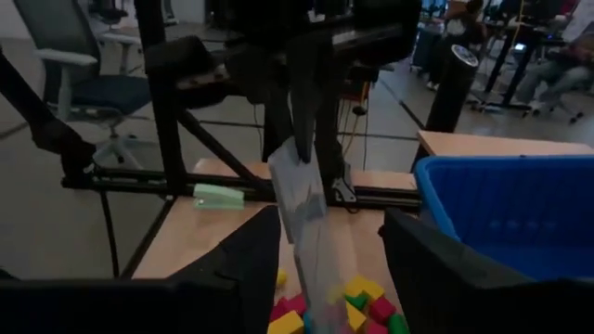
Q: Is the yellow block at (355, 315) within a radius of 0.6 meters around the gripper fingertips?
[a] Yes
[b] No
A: a
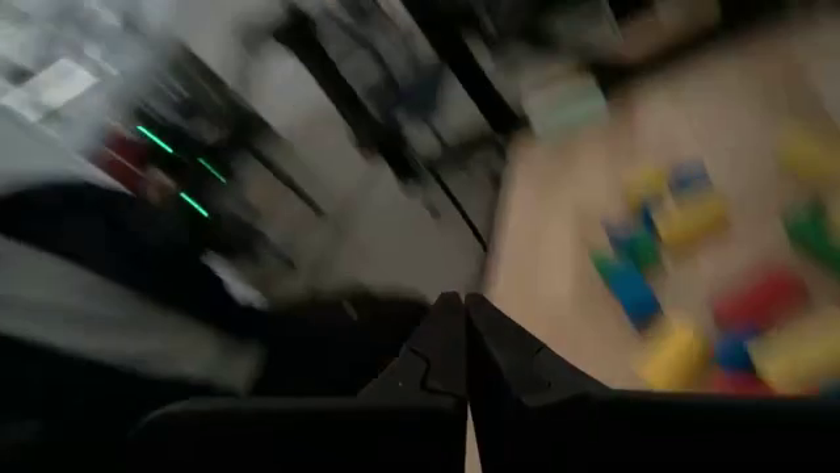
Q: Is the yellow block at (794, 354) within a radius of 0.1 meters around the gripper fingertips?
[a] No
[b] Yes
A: a
